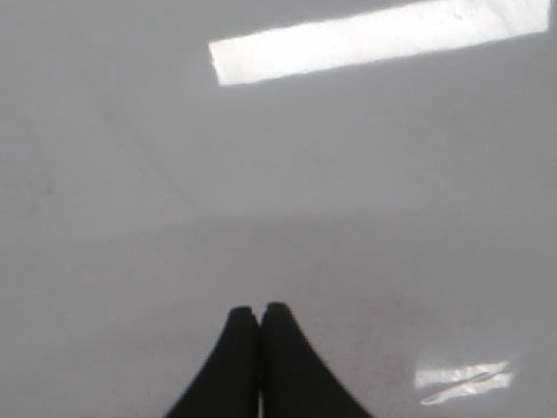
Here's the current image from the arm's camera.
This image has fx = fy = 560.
the spot at pixel (89, 286) camera range: 0.193 m
the spot at pixel (1, 166) camera range: 0.206 m
the spot at pixel (334, 16) camera range: 0.197 m
the spot at pixel (483, 337) camera range: 0.169 m
the spot at pixel (397, 308) camera range: 0.175 m
